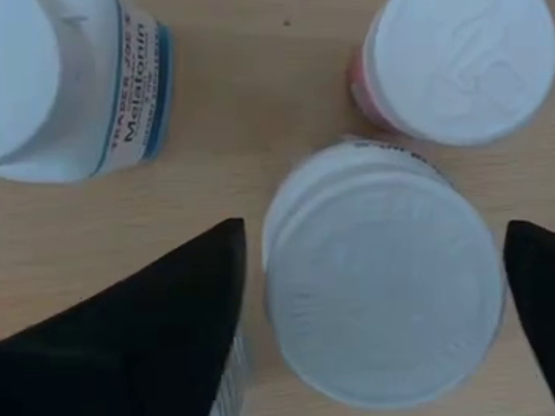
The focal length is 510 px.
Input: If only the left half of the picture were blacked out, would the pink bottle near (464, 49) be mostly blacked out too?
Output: no
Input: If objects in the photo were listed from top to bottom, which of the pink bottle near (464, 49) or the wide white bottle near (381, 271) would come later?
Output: the wide white bottle
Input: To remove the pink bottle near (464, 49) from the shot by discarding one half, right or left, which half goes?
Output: right
